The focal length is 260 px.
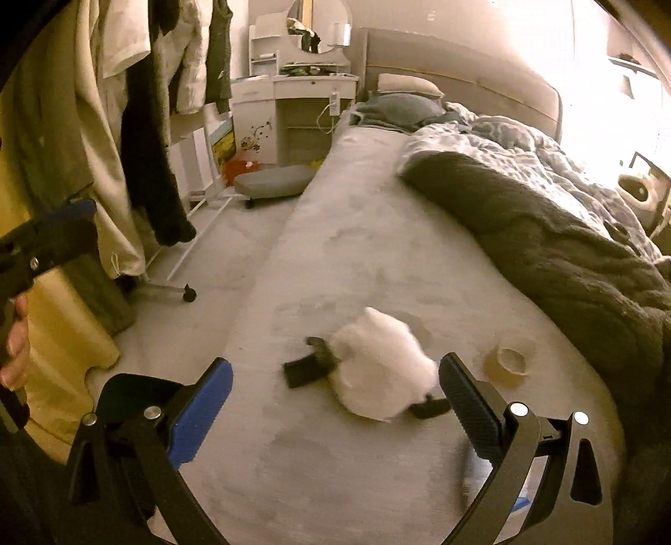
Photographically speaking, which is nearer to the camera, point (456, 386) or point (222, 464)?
point (456, 386)

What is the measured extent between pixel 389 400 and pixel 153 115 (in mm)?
641

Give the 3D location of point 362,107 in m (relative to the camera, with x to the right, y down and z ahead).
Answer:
(0.125, -0.794, 0.970)

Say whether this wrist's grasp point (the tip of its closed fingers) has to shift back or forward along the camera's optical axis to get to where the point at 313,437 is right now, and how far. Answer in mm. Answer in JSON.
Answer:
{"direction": "forward", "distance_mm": 24}

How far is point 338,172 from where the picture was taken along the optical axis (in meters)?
0.499

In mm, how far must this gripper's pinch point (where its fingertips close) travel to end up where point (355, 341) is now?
38

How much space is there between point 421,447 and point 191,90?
1.096 metres

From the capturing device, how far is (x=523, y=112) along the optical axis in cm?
107.8

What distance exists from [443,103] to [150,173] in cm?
131.6

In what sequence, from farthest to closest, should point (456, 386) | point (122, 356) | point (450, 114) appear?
point (450, 114)
point (122, 356)
point (456, 386)

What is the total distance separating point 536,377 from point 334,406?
0.627 feet

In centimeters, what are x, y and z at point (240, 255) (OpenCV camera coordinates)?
(-37.2, -10.9, 96.7)

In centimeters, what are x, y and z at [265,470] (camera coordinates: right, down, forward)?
(-4.6, 12.4, 13.3)

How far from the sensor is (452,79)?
1076mm

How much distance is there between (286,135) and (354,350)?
1.714 meters

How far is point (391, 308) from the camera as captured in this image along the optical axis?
0.791ft

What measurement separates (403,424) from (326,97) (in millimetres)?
1560

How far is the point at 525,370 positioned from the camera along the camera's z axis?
0.572 feet

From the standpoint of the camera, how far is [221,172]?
1327 millimetres

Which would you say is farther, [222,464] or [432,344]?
[432,344]

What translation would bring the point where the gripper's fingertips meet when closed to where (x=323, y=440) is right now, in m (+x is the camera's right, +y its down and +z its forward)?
(-0.009, 0.071, 0.022)

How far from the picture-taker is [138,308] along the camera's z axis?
74.7 cm

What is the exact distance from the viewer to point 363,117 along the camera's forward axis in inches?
35.53

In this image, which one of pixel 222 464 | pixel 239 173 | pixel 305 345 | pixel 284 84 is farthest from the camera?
pixel 239 173

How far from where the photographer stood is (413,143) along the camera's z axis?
580mm

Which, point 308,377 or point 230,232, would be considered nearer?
point 308,377

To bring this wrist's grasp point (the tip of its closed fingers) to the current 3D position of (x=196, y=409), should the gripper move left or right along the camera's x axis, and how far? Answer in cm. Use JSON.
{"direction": "left", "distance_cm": 4.9}
